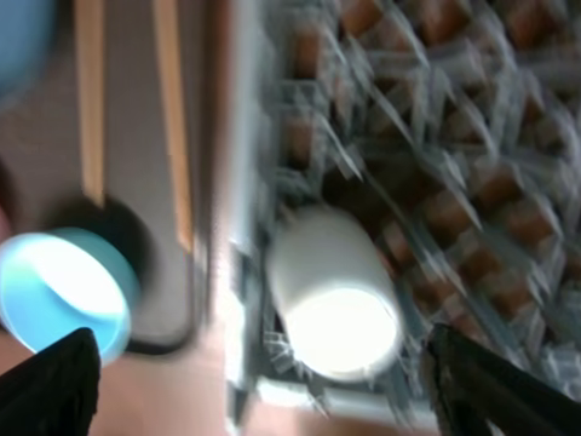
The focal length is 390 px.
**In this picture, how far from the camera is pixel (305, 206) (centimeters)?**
29.8cm

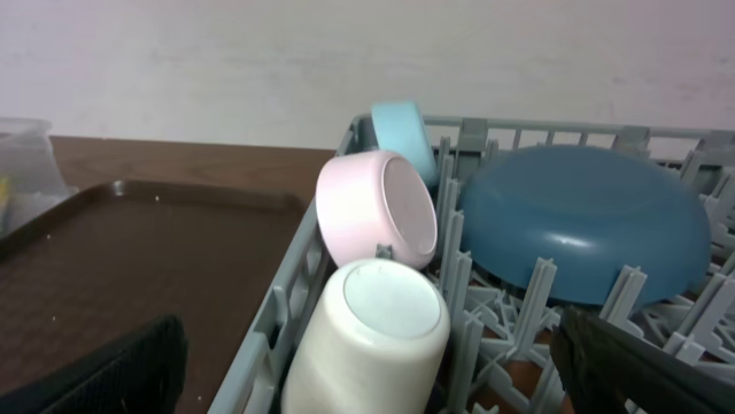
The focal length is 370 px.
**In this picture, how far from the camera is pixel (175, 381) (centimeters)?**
9.0cm

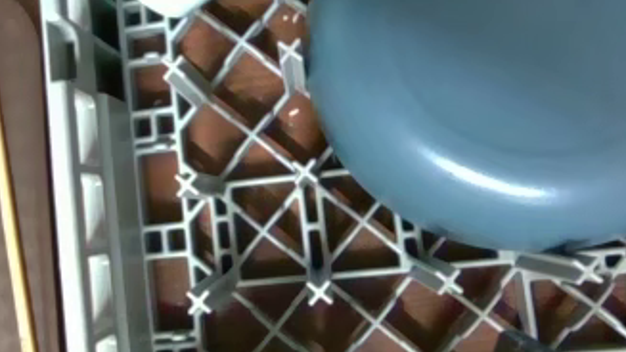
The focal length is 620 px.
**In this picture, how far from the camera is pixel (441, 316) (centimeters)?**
35.2cm

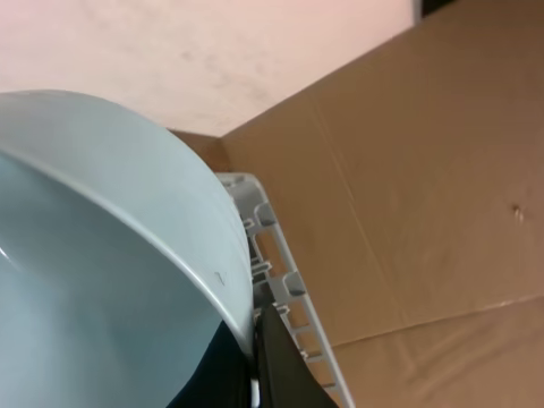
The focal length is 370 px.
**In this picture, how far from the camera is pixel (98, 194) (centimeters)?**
6.2cm

